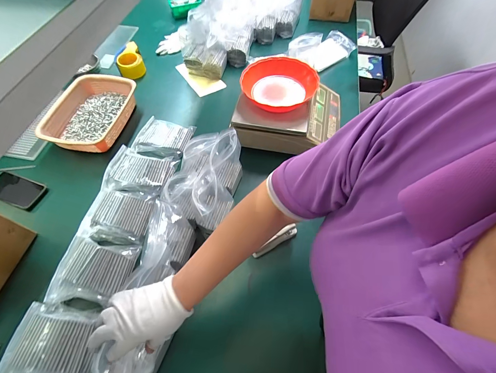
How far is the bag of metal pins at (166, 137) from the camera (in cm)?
77.4
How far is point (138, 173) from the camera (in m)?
0.66
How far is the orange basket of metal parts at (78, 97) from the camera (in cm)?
79.3
